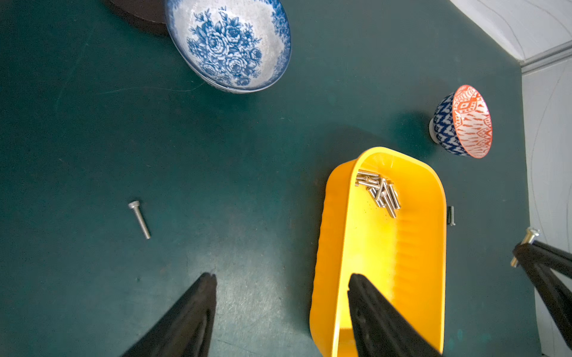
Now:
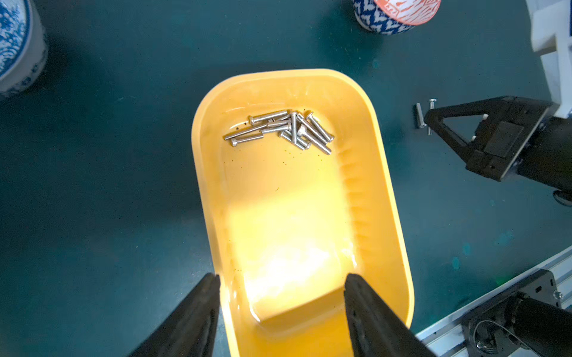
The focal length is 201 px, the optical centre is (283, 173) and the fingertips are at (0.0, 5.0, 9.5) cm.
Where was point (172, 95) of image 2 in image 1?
[312, 131]
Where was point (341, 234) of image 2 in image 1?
[384, 283]
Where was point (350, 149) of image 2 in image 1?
[411, 221]
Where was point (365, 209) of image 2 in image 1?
[411, 269]
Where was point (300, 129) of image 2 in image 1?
[383, 192]
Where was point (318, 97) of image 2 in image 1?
[400, 174]
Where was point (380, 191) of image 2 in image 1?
[433, 259]
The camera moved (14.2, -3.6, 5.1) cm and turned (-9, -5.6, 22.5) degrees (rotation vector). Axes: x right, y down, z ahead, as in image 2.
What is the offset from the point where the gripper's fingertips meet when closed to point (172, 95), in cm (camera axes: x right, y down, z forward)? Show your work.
Match in image 1: (312, 131)
Lens distortion: small
With the camera's turn undone = (312, 131) rotated by (9, 5.6, -22.5) degrees = (308, 84)
Shift in x = 308 - 172 = 136 px
Pixels from centre = 308 - 283 = 25 px
Depth = (focal length × move right - pixels from centre × move ahead) / shift = (201 × 14.2 - 25 × 5.1) / 136 = (2854.2 - 127.5) / 136 = 2726.7 / 136 = 20.0 cm
Right of the camera ≈ -11.0 cm
Down from the camera ≈ -7.2 cm
From the fingertips = (right, down, depth) - fingertips = (-11.0, -7.2, 20.0) - (0.0, 5.0, 9.5) = (-11.0, -12.2, 10.5) cm
Between the fingers? no
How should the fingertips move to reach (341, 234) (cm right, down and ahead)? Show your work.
Match in image 1: (384, 283)
Lens distortion: small
With the camera's turn undone = (384, 283) rotated by (9, 5.6, -22.5) degrees = (432, 201)
Shift in x = 432 - 341 = 91 px
Pixels from centre = 432 - 283 = 149 px
Depth = (focal length × move right - pixels from centre × move ahead) / shift = (201 × 14.2 - 149 × 5.1) / 91 = (2854.2 - 759.9) / 91 = 2094.3 / 91 = 23.0 cm
Right of the camera ≈ 6.7 cm
Down from the camera ≈ 6.6 cm
From the fingertips = (right, down, depth) - fingertips = (6.7, 6.6, 23.0) - (0.0, 5.0, 9.5) = (6.7, 1.6, 13.5) cm
Between the fingers? no
